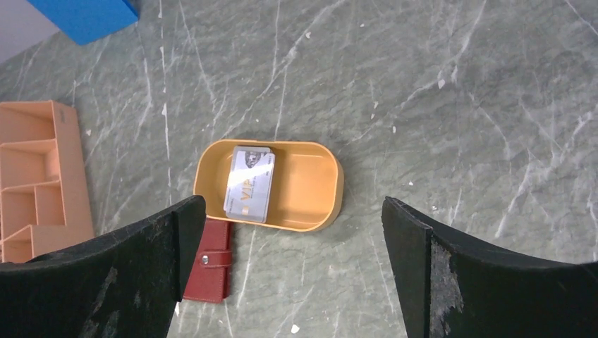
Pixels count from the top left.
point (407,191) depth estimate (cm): 34.5
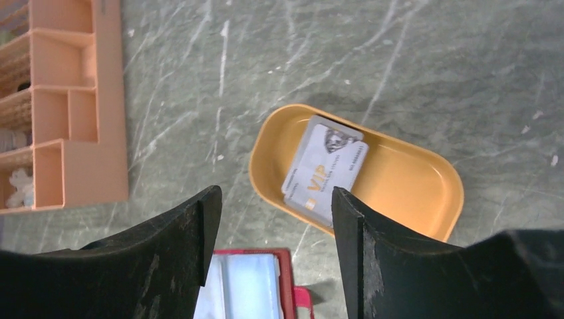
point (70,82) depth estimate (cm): 43.0
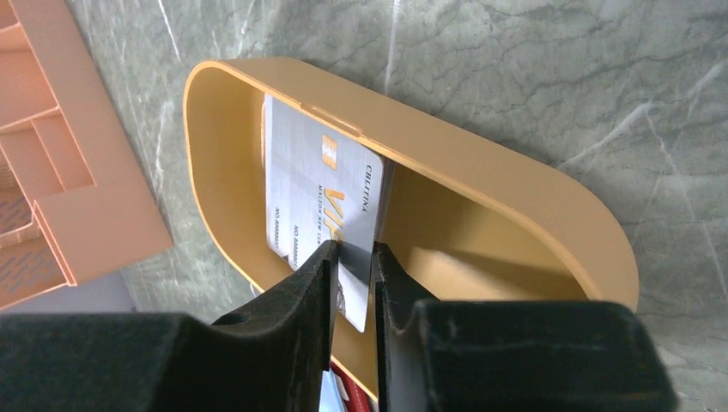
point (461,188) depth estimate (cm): 8.9
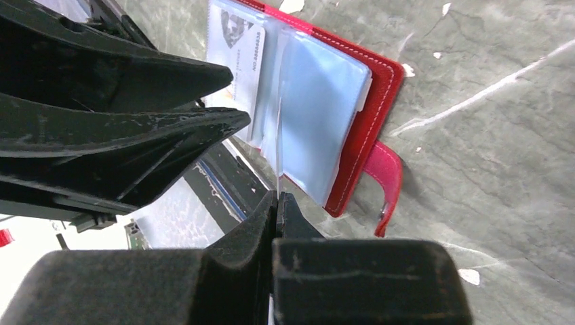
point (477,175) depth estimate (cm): 12.9
